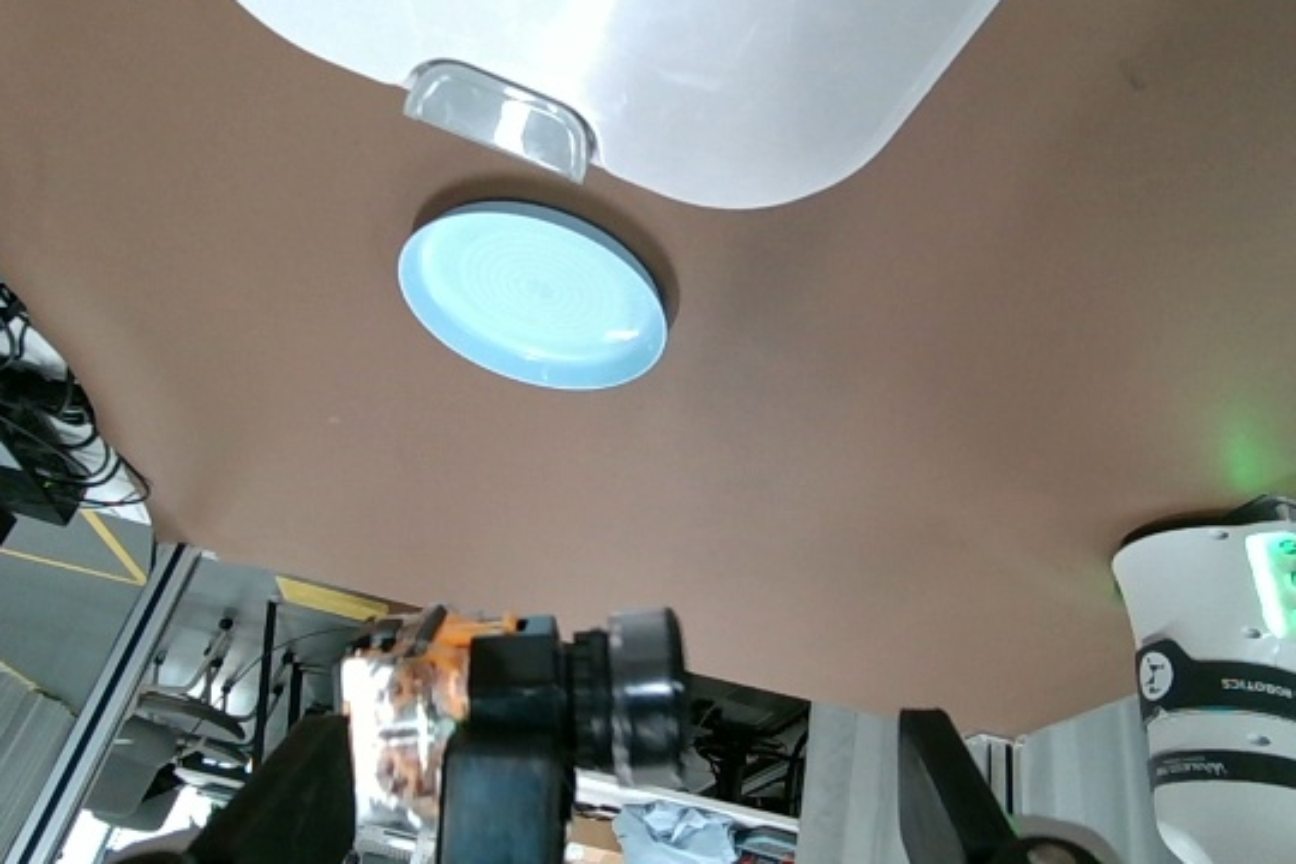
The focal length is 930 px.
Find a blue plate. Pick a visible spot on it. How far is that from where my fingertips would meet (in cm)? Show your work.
Where the fingertips would meet: at (625, 730), depth ≈ 16.4 cm
Blue plate: at (519, 286), depth ≈ 64.7 cm
Forward = object depth - fingertip depth = 64.7 - 16.4 = 48.3 cm
Right of the fingertips ≈ -10.5 cm
Down from the fingertips ≈ -13.3 cm
Straight-line distance = √(forward² + right² + down²) = √(48.3² + (-10.5)² + (-13.3)²) = 51.2 cm
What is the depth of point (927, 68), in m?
0.28
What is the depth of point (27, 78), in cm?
56.6
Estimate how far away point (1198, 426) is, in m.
0.65
